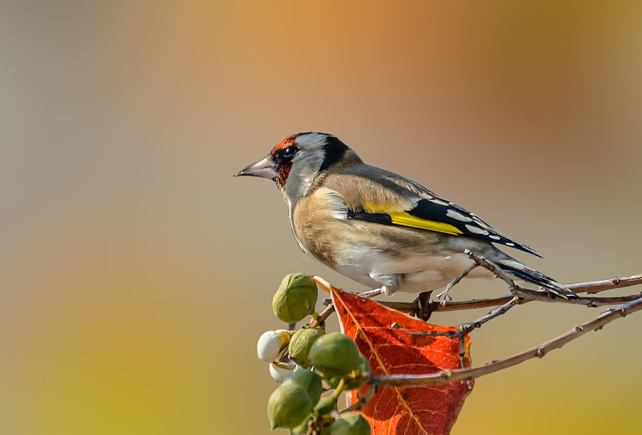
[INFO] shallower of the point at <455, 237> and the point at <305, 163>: point at <455, 237>
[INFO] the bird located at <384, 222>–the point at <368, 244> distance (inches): 0.4
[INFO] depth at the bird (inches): 11.6
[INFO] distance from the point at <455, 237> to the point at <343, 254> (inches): 1.5
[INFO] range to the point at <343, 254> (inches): 11.5
